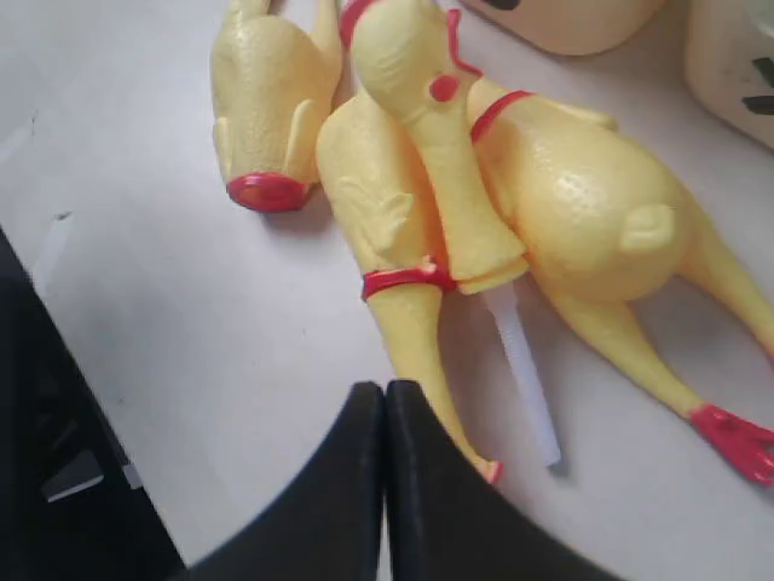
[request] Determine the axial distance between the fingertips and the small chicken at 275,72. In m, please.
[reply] 0.290 m
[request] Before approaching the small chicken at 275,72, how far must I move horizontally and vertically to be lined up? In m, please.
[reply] 0.065 m to the left; 0.054 m up
